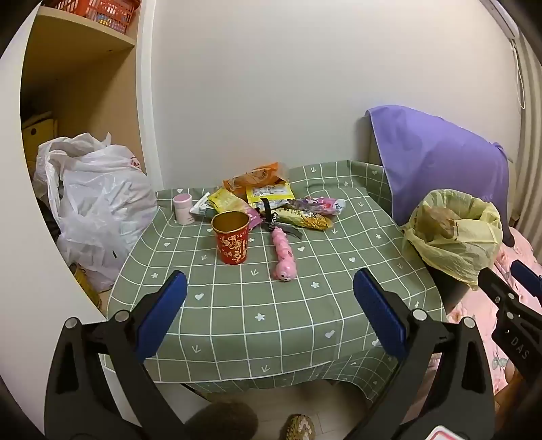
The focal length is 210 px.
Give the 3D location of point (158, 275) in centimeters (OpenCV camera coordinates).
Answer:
(-20.8, 11.1, 34.5)

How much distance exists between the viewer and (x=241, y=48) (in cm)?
38.3

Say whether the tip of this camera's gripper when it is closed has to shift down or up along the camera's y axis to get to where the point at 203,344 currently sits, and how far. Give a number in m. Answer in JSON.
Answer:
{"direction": "down", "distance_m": 0.146}

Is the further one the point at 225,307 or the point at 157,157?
the point at 157,157

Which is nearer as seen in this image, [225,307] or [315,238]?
[225,307]

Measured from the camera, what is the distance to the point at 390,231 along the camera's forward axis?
0.432 metres

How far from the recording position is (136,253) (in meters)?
0.354

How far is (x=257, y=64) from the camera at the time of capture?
1.352ft

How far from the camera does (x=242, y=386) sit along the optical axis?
395 mm

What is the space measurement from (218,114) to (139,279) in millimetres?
417

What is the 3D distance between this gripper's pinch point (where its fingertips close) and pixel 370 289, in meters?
0.066

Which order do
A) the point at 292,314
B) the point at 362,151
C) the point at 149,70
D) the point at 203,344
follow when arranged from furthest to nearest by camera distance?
the point at 362,151
the point at 149,70
the point at 292,314
the point at 203,344

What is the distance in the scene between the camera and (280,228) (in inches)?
17.01

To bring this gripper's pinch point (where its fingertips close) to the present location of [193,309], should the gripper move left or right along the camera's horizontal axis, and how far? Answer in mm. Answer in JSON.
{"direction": "left", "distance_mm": 115}

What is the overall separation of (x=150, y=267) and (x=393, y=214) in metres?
0.590

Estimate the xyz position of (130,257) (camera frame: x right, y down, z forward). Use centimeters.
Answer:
(-26.7, 7.8, 33.7)

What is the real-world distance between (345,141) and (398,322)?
573mm

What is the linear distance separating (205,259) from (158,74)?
470 millimetres

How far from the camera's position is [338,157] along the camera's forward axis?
0.565m

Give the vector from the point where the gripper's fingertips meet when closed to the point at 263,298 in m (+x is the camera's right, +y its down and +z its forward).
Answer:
(-0.007, 0.093, 0.181)

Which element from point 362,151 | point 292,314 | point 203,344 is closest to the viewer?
point 203,344

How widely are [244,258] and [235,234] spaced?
67mm

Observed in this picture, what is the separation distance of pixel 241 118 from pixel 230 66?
144 millimetres

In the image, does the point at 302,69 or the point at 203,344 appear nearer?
the point at 203,344

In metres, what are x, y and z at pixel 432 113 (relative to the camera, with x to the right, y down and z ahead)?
(0.597, -0.376, 0.508)

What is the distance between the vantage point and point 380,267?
0.355 m

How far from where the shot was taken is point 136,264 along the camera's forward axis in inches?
13.50
